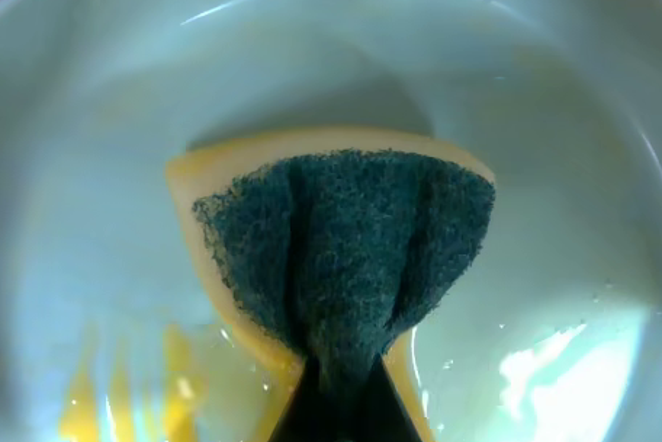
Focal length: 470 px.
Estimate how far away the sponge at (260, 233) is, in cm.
10.0
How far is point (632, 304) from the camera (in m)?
0.125
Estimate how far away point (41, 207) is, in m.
0.092
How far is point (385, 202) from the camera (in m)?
0.104
